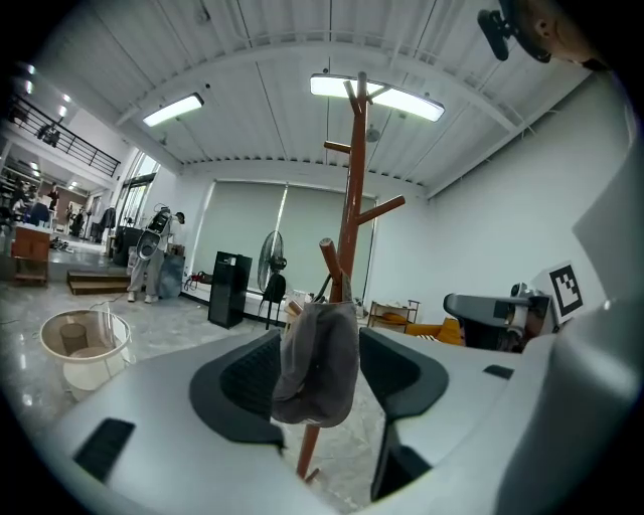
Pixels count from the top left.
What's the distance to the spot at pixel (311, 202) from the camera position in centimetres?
By my estimate, the spot at pixel (311, 202) is 275 centimeters from the camera.
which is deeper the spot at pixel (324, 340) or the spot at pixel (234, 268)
Ranking the spot at pixel (324, 340) and the spot at pixel (234, 268) by depth, the farther comes out as the spot at pixel (234, 268).
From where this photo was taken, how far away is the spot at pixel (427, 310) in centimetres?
Measured from the camera, the spot at pixel (427, 310) is 222 centimeters away.
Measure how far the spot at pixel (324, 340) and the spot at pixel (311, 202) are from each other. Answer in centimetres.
Between the spot at pixel (324, 340) and the spot at pixel (311, 202), the distance is 283 centimeters.
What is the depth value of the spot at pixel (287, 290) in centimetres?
The estimated depth of the spot at pixel (287, 290) from the camera is 261 centimeters.
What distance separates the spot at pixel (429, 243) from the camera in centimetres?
The spot at pixel (429, 243) appears at a camera distance of 248 centimeters.
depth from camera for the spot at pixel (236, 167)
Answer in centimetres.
The image puts the spot at pixel (236, 167) at a depth of 257 centimeters.
